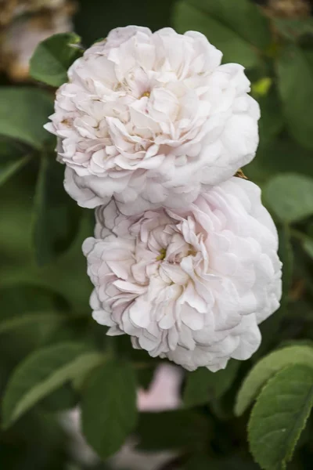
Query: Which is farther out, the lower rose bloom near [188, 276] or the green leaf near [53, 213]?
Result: the green leaf
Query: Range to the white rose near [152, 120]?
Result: 13.5 in
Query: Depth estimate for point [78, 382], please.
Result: 19.3 in
